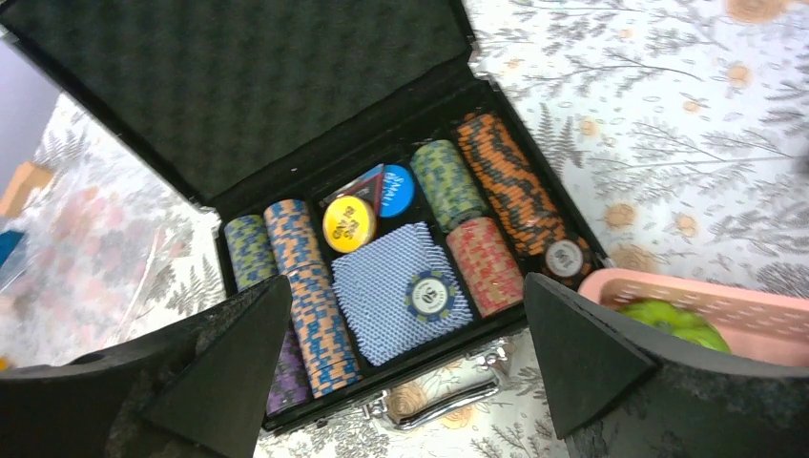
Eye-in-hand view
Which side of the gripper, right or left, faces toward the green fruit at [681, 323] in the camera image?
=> right
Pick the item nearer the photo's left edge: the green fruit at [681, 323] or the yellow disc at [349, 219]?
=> the yellow disc
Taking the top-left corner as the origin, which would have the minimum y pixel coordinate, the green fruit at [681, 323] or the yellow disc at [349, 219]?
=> the yellow disc
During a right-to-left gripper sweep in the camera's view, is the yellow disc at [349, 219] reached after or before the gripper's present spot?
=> after
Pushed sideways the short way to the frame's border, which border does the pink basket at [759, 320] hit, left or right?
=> right
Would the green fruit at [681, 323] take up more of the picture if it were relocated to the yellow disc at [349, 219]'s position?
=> no
